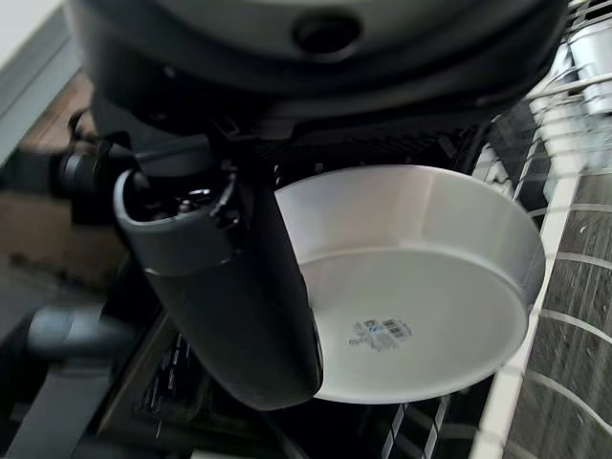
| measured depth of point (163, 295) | 6.8 cm |
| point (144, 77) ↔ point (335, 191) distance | 7.6 cm |
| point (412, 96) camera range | 5.2 cm |
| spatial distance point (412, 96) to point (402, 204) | 5.8 cm |
